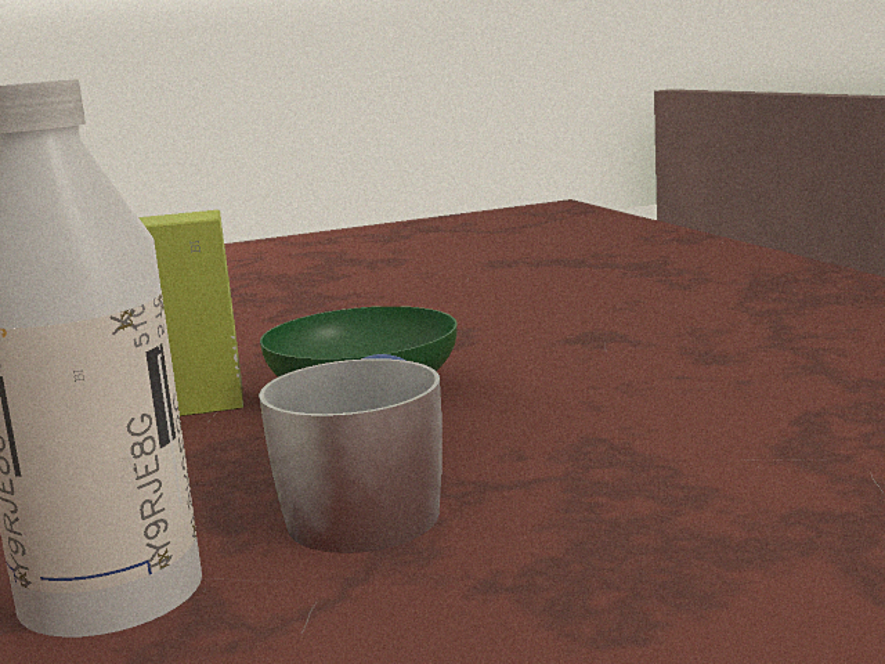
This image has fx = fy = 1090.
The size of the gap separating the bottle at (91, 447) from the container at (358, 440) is 3cm.
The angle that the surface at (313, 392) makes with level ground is 88°.
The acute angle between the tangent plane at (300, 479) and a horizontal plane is 85°.
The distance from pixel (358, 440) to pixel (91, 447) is 9cm.
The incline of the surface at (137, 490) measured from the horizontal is 90°.
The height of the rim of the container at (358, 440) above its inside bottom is 5cm.
